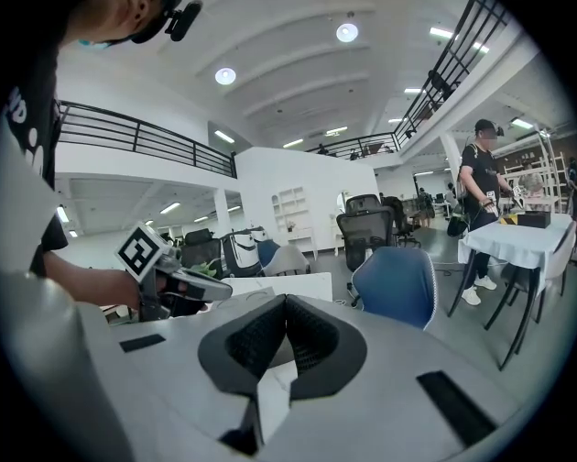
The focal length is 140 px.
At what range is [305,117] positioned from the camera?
540.8 centimetres

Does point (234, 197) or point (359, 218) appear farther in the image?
point (234, 197)

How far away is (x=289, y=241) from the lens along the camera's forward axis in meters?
3.843

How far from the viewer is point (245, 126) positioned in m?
5.051

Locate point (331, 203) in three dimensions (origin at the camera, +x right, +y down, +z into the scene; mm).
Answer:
(1084, -688, 3394)

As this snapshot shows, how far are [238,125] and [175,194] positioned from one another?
3740mm

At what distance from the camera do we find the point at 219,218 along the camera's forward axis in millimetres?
3549

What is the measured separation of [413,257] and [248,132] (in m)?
6.985

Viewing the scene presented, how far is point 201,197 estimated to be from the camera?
421.1cm

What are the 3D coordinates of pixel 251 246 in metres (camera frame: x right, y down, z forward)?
(-0.874, 0.357, 3.184)

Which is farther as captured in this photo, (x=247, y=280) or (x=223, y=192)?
(x=223, y=192)

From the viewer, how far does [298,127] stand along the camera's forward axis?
6066 millimetres

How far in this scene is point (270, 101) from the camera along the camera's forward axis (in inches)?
167.65

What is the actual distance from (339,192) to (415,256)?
312.7 cm

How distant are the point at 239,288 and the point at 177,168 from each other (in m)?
3.092

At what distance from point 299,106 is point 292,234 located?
550.7 centimetres

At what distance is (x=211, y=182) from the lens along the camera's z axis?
3.200 m

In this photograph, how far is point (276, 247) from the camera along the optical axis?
226.1 centimetres

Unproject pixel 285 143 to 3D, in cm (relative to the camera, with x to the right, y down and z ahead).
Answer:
(-18.6, -506.5, 720.4)

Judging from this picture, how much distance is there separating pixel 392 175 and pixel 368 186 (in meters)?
2.774

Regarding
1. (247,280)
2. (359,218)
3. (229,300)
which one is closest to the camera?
(229,300)

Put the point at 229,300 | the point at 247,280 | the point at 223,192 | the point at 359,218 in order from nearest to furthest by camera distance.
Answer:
the point at 229,300, the point at 247,280, the point at 359,218, the point at 223,192

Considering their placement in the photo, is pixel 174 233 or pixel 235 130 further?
pixel 174 233
